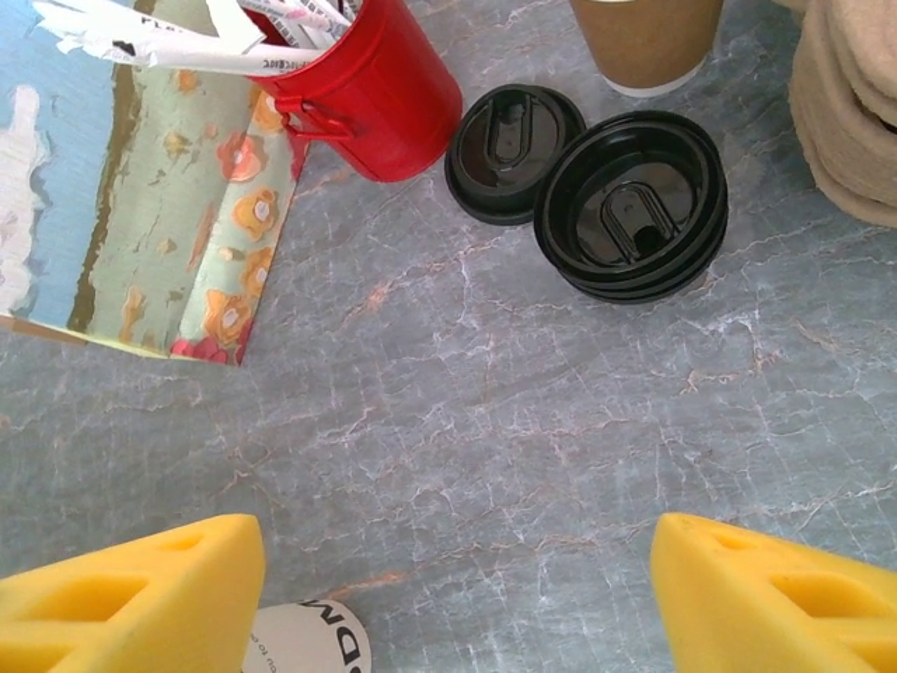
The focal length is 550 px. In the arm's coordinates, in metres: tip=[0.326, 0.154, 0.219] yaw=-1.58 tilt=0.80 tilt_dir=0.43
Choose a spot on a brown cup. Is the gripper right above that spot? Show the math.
Brown cup: at (648, 42)
Going straight down, the gripper lands at: (617, 498)
Error right in the image ≈ 0.037 m
Error up in the image ≈ 0.213 m
Image right, in the arm's axes = (cos(yaw), sin(yaw)) = (cos(-1.58), sin(-1.58)) = (-0.009, -1.000)
Image up, in the arm's axes = (-sin(yaw), cos(yaw)) = (1.000, -0.009)
Move = error right · image right + error up · image up = 0.037 · (-0.009, -1.000) + 0.213 · (1.000, -0.009) = (0.213, -0.039) m
New position = tip + move = (0.326, 0.154) + (0.213, -0.039) = (0.539, 0.115) m
Distance to move = √(0.213² + (-0.039)²) = 0.217 m
Lined up (within 0.02 m)? 0.217 ≥ 0.02, so no
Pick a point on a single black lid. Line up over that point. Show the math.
Single black lid: at (512, 133)
Going straight down, the gripper lands at: (617, 498)
Error right in the image ≈ -0.044 m
Error up in the image ≈ 0.208 m
Image right, in the arm's axes = (cos(yaw), sin(yaw)) = (cos(-1.58), sin(-1.58)) = (-0.009, -1.000)
Image up, in the arm's axes = (-sin(yaw), cos(yaw)) = (1.000, -0.009)
Move = error right · image right + error up · image up = -0.044 · (-0.009, -1.000) + 0.208 · (1.000, -0.009) = (0.208, 0.042) m
New position = tip + move = (0.326, 0.154) + (0.208, 0.042) = (0.534, 0.196) m
Distance to move = √(0.208² + 0.042²) = 0.212 m
Lined up before moving (within 0.02 m)? 0.212 ≥ 0.02, so no
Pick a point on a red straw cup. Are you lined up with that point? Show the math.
Red straw cup: at (372, 91)
Going straight down, the gripper lands at: (617, 498)
Error right in the image ≈ -0.101 m
Error up in the image ≈ 0.208 m
Image right, in the arm's axes = (cos(yaw), sin(yaw)) = (cos(-1.58), sin(-1.58)) = (-0.009, -1.000)
Image up, in the arm's axes = (-sin(yaw), cos(yaw)) = (1.000, -0.009)
Move = error right · image right + error up · image up = -0.101 · (-0.009, -1.000) + 0.208 · (1.000, -0.009) = (0.209, 0.099) m
New position = tip + move = (0.326, 0.154) + (0.209, 0.099) = (0.535, 0.253) m
Distance to move = √(0.209² + 0.099²) = 0.231 m
Lined up (within 0.02 m)? 0.231 ≥ 0.02, so no
